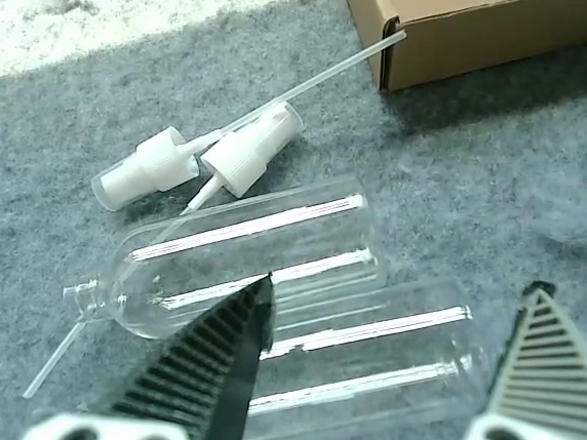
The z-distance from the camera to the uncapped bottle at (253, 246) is nineteen centimetres.
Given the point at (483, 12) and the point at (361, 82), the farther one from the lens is the point at (361, 82).
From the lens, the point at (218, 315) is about eleven centimetres away.
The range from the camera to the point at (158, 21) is twenty-four centimetres.
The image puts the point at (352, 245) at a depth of eighteen centimetres.
